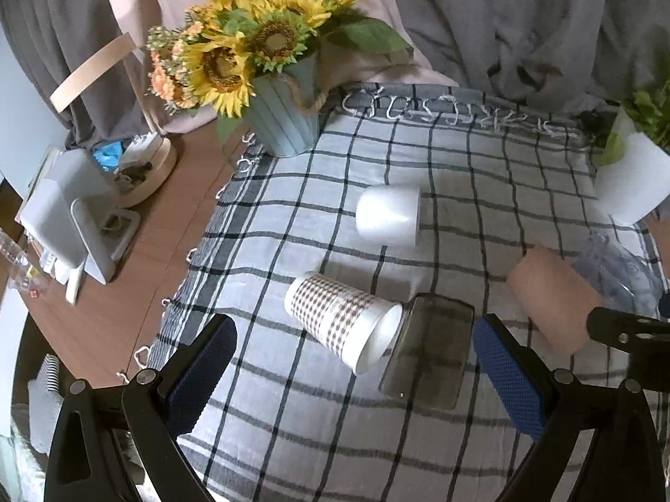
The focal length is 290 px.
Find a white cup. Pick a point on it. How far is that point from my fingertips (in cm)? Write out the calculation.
Where the fingertips would meet: at (353, 309), depth ≈ 13.1 cm
White cup: at (388, 214), depth ≈ 28.8 cm
Ahead = object depth - fingertip depth = 28.8 - 13.1 = 15.7 cm
Right of the fingertips ≈ 3.5 cm
Down from the fingertips ≈ -5.5 cm
Total distance = √(ahead² + right² + down²) = √(15.7² + 3.5² + (-5.5)²) = 17.0 cm
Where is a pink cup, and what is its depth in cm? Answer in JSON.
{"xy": [557, 298], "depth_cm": 21.7}
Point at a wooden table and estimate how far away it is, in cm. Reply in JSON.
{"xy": [138, 282], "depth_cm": 34.7}
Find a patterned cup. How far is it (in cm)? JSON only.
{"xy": [342, 322], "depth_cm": 22.6}
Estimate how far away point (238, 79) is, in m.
0.247
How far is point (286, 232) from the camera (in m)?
0.360
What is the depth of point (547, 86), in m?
0.336
